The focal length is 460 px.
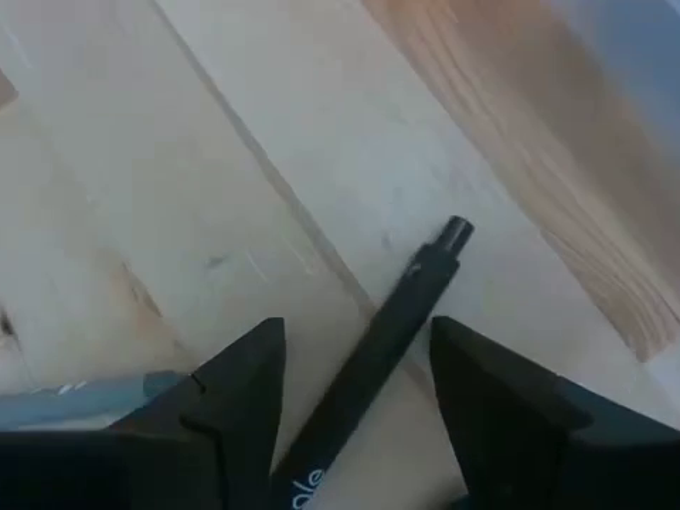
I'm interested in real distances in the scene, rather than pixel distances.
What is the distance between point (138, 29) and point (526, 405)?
12.1cm

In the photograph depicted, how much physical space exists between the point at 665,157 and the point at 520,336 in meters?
0.057

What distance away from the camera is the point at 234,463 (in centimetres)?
6.4

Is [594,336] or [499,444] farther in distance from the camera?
[594,336]

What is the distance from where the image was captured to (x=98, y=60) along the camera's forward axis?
11.3cm

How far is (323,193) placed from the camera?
0.367 ft

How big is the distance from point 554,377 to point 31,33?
0.467ft

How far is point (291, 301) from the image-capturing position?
109 mm

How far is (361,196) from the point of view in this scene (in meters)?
0.112

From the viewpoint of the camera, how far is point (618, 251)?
0.113 m

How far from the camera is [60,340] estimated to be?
0.346 ft

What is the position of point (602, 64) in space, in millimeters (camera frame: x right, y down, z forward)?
(65, -47, 118)

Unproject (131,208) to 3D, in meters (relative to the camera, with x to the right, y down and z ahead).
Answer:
(-0.051, -0.011, 0.110)

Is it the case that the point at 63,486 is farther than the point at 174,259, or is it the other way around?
the point at 174,259

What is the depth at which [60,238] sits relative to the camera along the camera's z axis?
0.355ft

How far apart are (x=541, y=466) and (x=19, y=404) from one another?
0.349 feet
